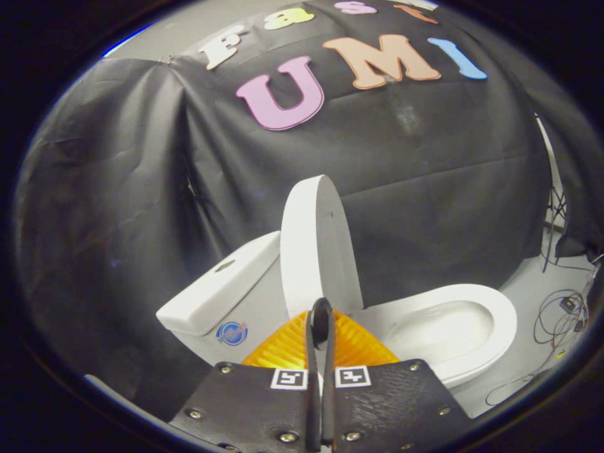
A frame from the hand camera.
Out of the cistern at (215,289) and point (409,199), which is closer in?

the cistern at (215,289)

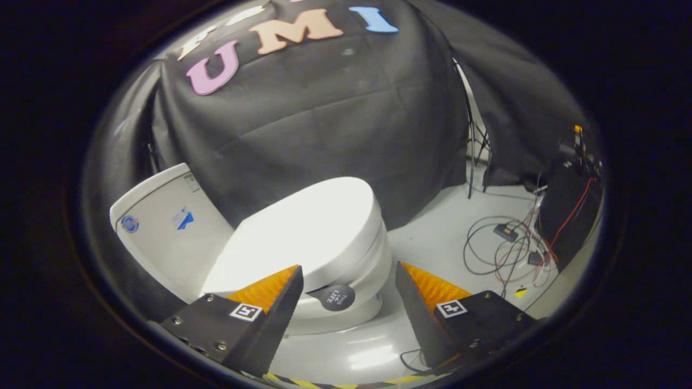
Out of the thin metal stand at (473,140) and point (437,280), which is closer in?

point (437,280)

